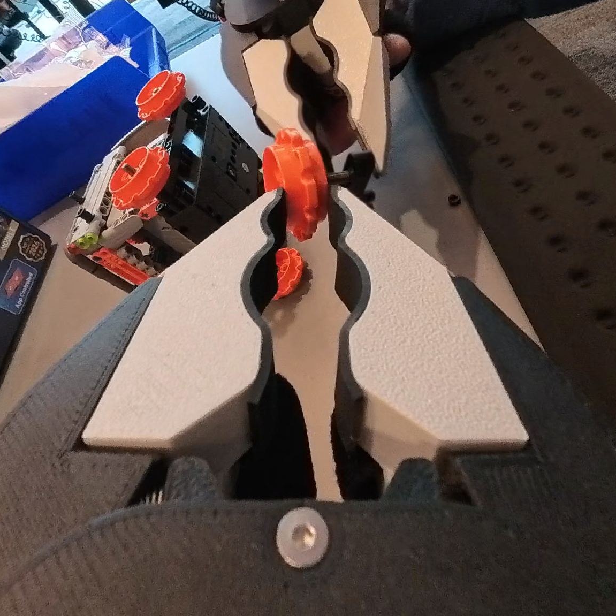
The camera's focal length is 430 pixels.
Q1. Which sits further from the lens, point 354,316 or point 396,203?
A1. The farther one is point 396,203.

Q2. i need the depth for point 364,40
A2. That's 180 mm.

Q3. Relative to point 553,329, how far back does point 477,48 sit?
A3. 94 mm, approximately.

